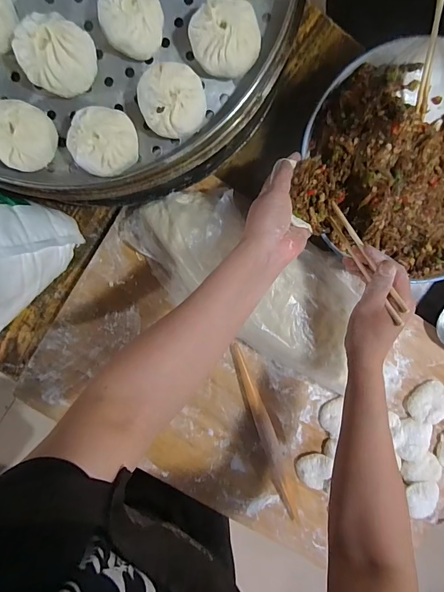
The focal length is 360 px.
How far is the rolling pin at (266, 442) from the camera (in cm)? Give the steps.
Edge pixels: (234, 341), (296, 521)
Real size ~ 29.6 cm
Size in pixels = sqrt((296 - 234)**2 + (521 - 341)**2) = 190 px
Depth = focal length * real size / size in pixels = 360 * 29.6 / 190 = 56.1 cm
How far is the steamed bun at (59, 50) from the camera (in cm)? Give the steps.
Edge pixels: (12, 50), (96, 50)
Real size ~ 8.3 cm
Size in pixels = 96 - 12 = 84 px
Depth = focal length * real size / size in pixels = 360 * 8.3 / 84 = 35.6 cm
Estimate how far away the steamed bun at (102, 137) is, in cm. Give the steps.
Edge pixels: (65, 141), (138, 141)
Real size ~ 7.6 cm
Size in pixels = 138 - 65 = 73 px
Depth = focal length * real size / size in pixels = 360 * 7.6 / 73 = 37.5 cm
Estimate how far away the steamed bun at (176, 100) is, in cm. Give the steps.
Edge pixels: (172, 61), (172, 139)
Real size ~ 8.1 cm
Size in pixels = 139 - 61 = 78 px
Depth = focal length * real size / size in pixels = 360 * 8.1 / 78 = 37.4 cm
